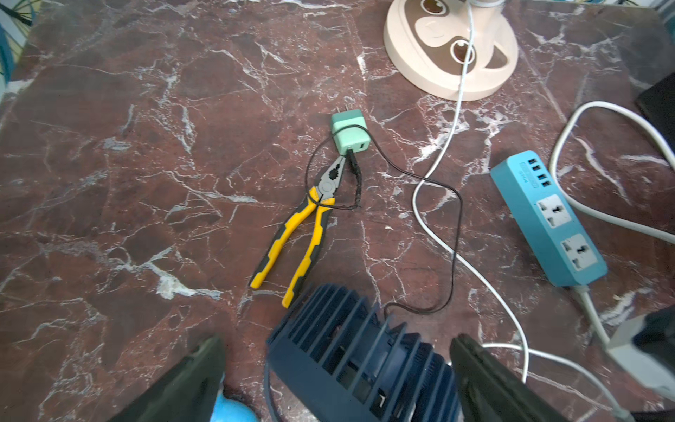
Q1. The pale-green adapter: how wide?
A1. 1.7in

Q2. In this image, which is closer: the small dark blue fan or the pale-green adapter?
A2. the small dark blue fan

